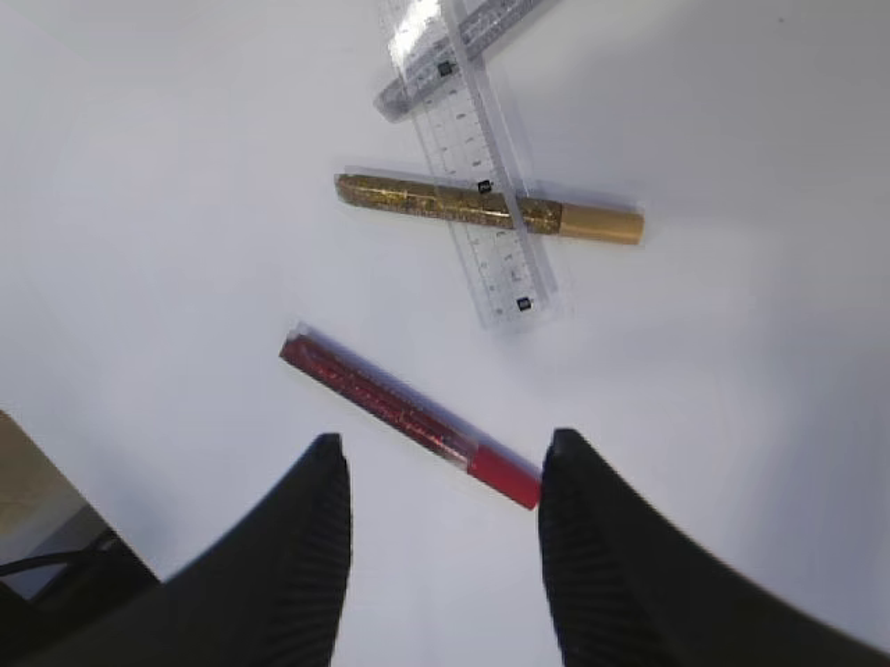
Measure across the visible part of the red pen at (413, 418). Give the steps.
True span ≈ 2.0 cm
Opposite edges: (404, 434), (426, 397)
Span in the image = √((426 − 404)² + (434 − 397)²) = 43 px
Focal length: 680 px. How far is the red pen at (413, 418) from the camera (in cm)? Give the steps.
Depth = focal length × true span ÷ span in the image = 680 × 2.0 ÷ 43 = 31.6 cm
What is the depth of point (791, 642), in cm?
6.2
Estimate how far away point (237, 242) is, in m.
0.317
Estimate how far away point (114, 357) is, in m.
0.334
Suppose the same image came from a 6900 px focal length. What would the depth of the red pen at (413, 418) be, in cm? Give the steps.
Depth = focal length × true span ÷ span in the image = 6900 × 2.0 ÷ 43 = 320.9 cm
